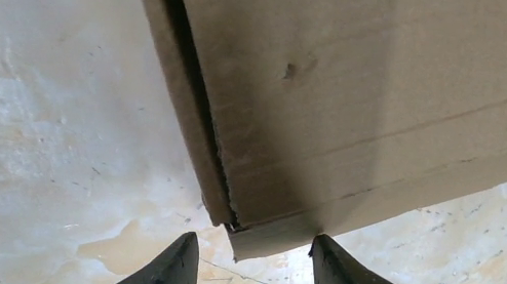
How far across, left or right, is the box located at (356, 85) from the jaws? Probably 2.3 cm right.
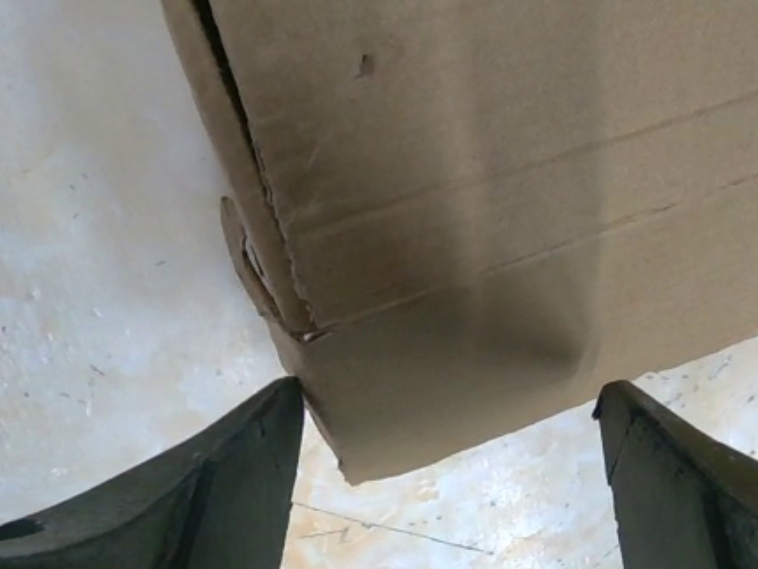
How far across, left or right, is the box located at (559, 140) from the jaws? Probably 1.7 cm right.
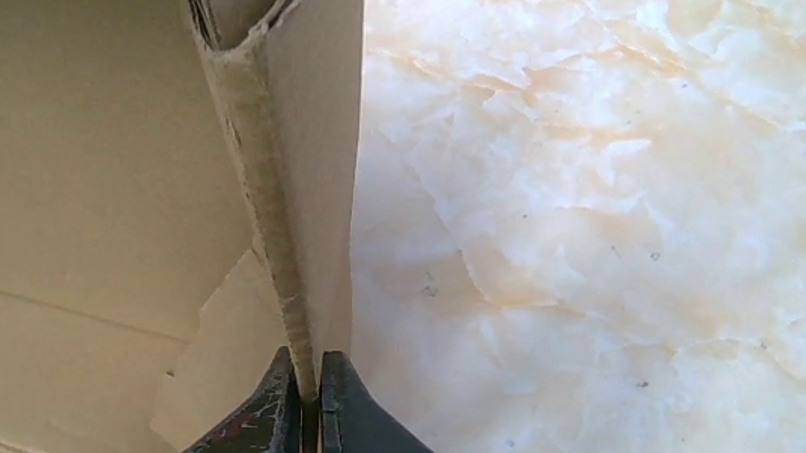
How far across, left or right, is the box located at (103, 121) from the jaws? Probably 5.5 cm left.
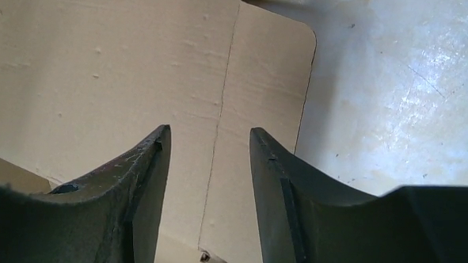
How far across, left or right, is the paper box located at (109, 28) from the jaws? Probably 7.6 cm left.
